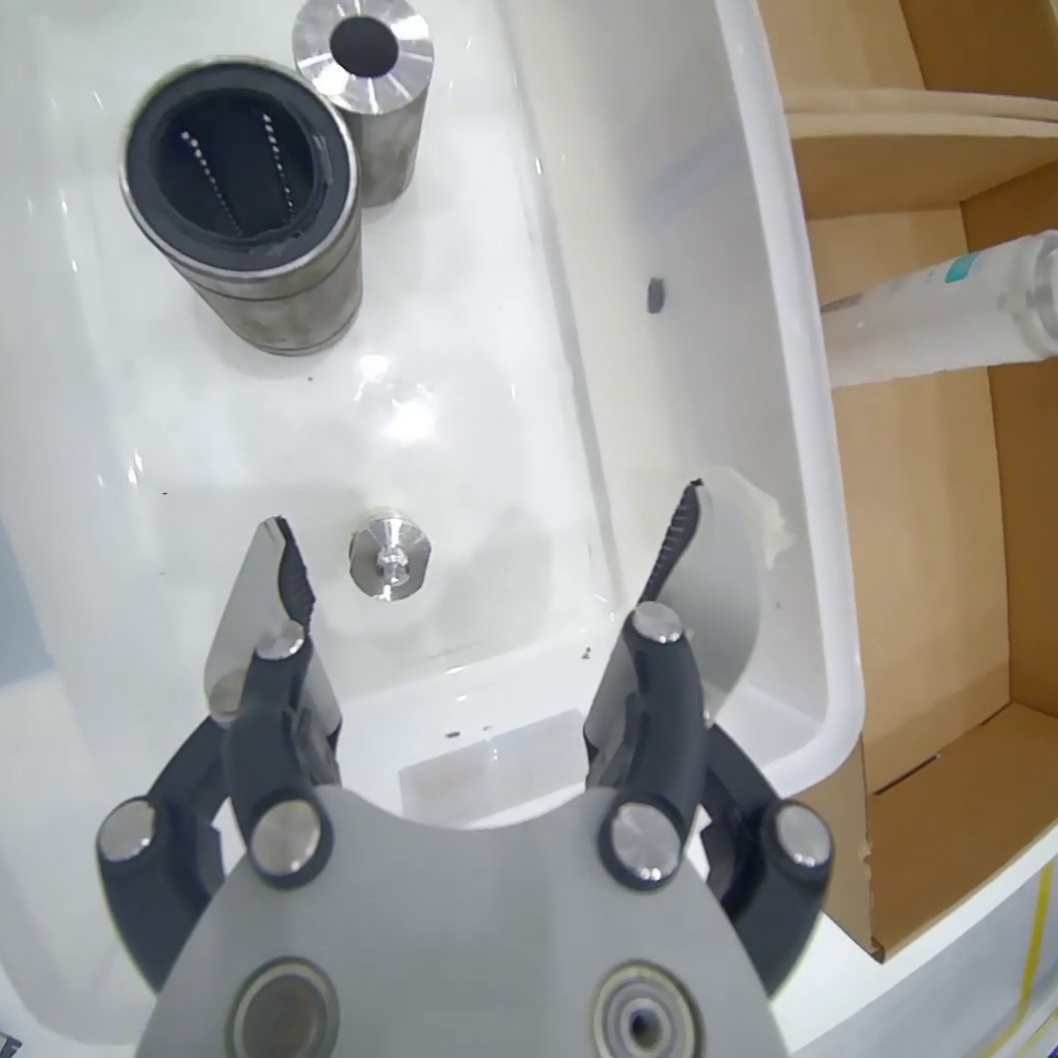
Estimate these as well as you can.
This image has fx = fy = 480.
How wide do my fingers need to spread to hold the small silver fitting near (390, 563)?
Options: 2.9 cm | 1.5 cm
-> 2.9 cm
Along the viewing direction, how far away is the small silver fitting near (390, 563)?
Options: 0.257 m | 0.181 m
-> 0.181 m
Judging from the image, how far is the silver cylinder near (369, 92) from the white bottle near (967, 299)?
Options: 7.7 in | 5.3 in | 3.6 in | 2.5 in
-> 7.7 in
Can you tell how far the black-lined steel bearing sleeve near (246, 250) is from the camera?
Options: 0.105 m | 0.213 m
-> 0.105 m
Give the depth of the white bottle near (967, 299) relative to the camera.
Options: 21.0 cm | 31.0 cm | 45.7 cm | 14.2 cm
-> 14.2 cm
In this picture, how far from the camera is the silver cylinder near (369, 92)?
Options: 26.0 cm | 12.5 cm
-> 12.5 cm
